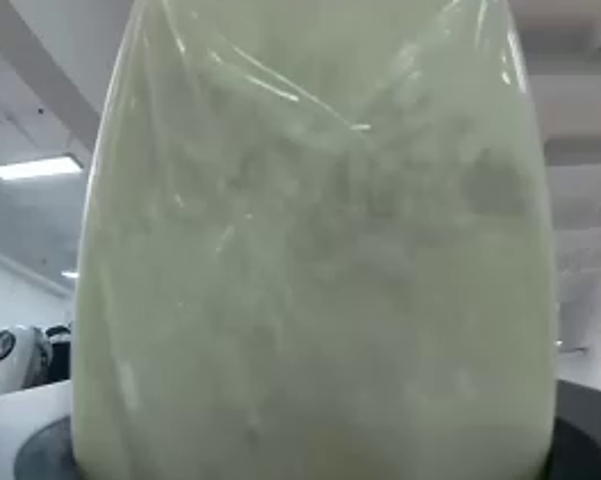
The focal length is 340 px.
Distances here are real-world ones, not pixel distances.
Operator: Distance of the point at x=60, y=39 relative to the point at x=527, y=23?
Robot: 289.2 centimetres.
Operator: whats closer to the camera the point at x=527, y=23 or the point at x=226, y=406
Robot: The point at x=226, y=406.
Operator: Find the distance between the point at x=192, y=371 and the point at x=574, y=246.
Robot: 659.4 centimetres.
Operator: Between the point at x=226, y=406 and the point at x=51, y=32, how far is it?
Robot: 135.9 centimetres.
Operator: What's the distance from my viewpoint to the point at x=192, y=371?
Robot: 8.4 centimetres.
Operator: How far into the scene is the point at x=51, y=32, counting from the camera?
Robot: 88.2 centimetres.
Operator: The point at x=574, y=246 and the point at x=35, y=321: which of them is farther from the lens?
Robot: The point at x=35, y=321.
